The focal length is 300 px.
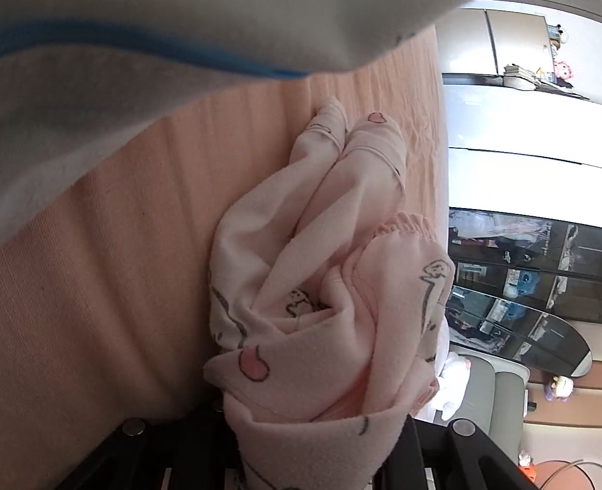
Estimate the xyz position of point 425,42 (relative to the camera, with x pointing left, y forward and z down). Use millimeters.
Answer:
(-279, 516, -462)

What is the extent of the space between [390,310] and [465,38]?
1891 millimetres

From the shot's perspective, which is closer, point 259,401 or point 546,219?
point 259,401

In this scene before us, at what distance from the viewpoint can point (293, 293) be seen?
0.08 meters

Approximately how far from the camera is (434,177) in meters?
0.56

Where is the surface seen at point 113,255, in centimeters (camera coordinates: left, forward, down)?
(4.8, 6.6, 0.2)

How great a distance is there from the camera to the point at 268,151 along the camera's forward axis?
0.11 meters

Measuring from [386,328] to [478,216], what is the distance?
194.8cm

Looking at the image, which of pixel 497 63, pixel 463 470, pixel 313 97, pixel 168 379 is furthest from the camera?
pixel 497 63

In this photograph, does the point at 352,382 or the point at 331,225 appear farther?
the point at 331,225

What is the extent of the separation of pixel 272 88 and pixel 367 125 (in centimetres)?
4.1

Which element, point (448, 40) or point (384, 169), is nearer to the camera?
point (384, 169)

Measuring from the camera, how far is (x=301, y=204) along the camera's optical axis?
92 millimetres

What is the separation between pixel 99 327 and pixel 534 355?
2.65 m

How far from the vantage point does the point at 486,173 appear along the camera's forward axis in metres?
1.48

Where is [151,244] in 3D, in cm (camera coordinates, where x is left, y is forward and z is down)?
(4.1, 7.4, -0.1)

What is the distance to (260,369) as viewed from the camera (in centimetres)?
6.7

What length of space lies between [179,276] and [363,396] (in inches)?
2.38

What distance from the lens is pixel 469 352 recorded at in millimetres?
1298

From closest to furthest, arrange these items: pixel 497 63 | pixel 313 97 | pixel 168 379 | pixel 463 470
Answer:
pixel 463 470
pixel 168 379
pixel 313 97
pixel 497 63

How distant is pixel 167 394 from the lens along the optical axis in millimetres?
78

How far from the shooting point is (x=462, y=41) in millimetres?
1220

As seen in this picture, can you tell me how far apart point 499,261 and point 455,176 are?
68.0 centimetres
